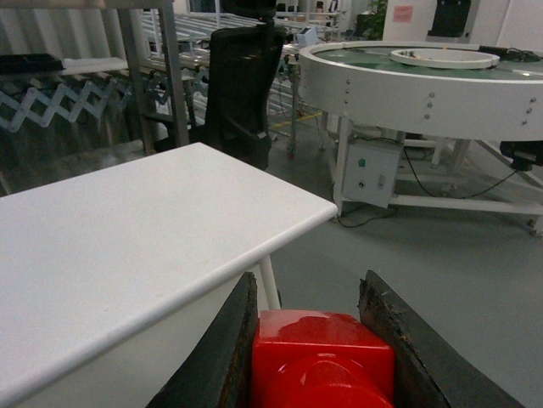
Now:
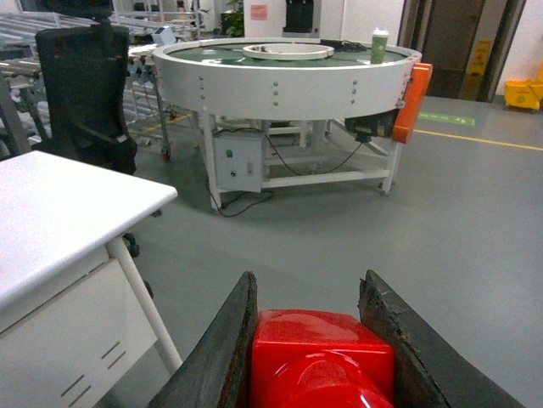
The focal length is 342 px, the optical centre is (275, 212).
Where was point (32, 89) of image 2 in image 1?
[192, 81]
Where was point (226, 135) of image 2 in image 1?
[361, 143]
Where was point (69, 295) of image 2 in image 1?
[216, 293]
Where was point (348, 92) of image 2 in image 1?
[520, 111]
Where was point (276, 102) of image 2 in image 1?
[428, 115]
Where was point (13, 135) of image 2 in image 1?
[178, 123]
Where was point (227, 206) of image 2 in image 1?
[346, 216]
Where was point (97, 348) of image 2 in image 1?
hidden
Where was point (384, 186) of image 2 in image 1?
[537, 225]
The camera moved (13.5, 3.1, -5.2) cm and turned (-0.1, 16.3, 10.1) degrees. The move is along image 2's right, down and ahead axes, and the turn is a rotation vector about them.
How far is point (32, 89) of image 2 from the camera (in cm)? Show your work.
In image 1: (192, 81)
Lens distortion: small
Without the rotation = (192, 81) rotated by (0.1, -16.3, -10.1) degrees = (52, 91)
Shift in x = 52 - 32 = 20 px
Pixels from centre = 52 - 275 = -223 px
Depth = (focal length × move right - pixels from centre × move ahead) / shift = (342 × 13.5 - (-223) × (-5.2)) / 20 = (4617 - 1159.6) / 20 = 3457.4 / 20 = 172.9 cm
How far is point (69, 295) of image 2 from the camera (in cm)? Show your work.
In image 1: (216, 293)
Lens distortion: small
Without the rotation = (216, 293) rotated by (0.1, -16.3, -10.1) degrees = (125, 319)
Shift in x = 125 - 69 = 56 px
Pixels from centre = 125 - 275 = -150 px
Depth = (focal length × move right - pixels from centre × move ahead) / shift = (342 × 13.5 - (-150) × (-5.2)) / 56 = (4617 - 780) / 56 = 3837 / 56 = 68.5 cm
